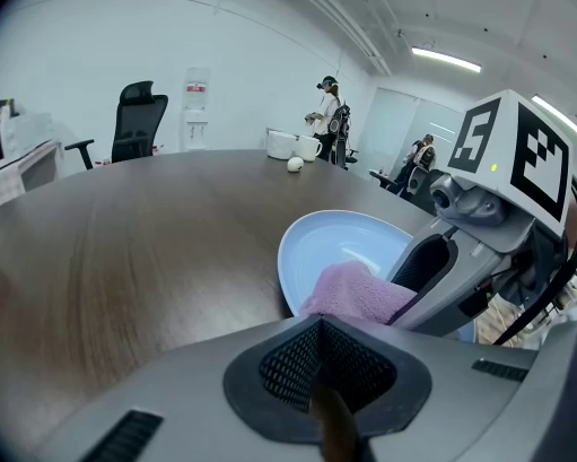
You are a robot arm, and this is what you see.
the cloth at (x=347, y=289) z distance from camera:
11.3 centimeters
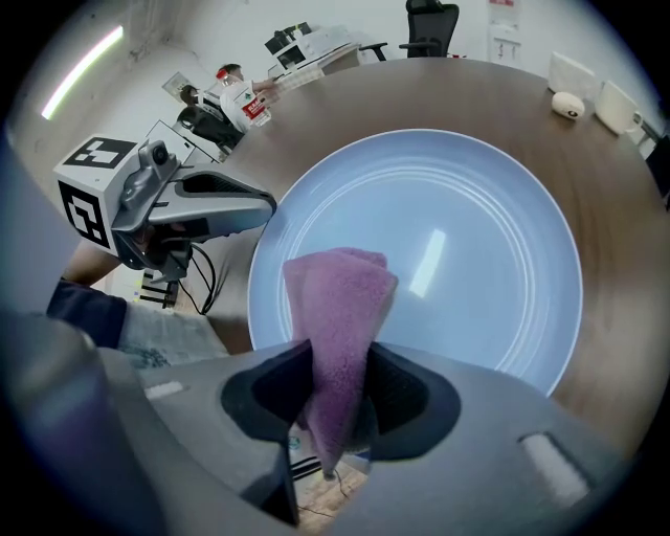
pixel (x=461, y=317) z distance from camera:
9.1 centimeters
